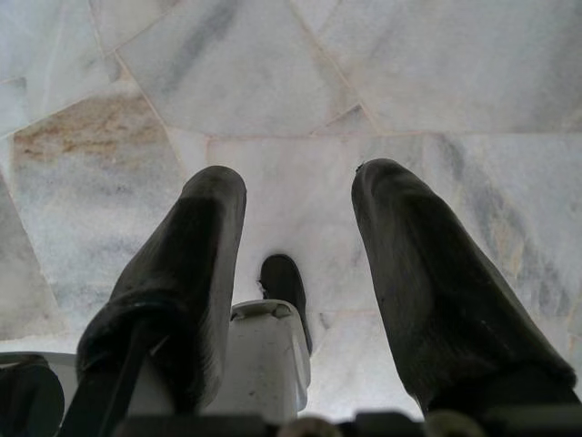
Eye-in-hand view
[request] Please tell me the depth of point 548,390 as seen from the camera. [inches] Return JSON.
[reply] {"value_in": 3}
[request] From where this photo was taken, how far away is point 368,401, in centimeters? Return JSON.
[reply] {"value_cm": 64}
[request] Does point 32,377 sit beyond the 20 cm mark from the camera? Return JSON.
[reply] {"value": true}
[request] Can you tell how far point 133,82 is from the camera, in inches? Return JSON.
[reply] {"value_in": 26}
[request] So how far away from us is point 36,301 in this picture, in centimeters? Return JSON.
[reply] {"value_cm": 67}
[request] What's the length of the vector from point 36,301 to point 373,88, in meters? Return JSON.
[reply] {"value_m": 0.72}
